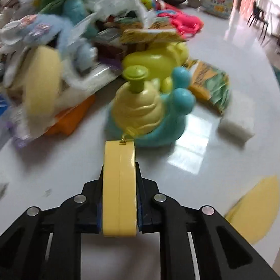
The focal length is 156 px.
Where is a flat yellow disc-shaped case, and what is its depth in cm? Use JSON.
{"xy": [119, 189], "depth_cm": 8.0}
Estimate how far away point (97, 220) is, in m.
0.066
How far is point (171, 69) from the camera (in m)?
0.139
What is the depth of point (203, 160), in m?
0.120
